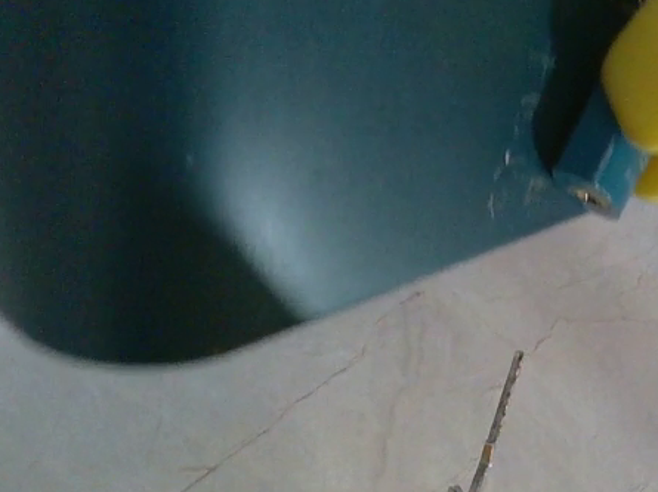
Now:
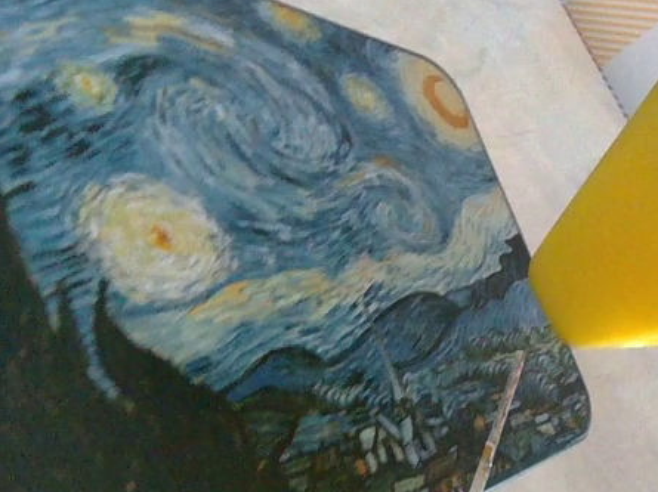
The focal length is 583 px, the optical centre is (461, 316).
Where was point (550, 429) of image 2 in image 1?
moved
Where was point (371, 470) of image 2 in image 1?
moved
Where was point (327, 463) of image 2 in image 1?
moved
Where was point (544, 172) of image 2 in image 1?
hidden
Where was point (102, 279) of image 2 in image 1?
moved
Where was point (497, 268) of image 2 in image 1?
moved
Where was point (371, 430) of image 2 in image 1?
moved
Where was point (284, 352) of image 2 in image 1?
moved
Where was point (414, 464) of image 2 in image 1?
moved
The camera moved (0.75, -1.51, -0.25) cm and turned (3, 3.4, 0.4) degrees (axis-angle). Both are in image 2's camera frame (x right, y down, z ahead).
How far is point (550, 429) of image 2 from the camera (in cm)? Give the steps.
Match in image 1: it moved, so can't triangulate
Estimated depth: about 14.5 cm
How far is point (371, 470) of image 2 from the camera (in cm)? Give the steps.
Match in image 1: it moved, so can't triangulate
Estimated depth: about 10.3 cm
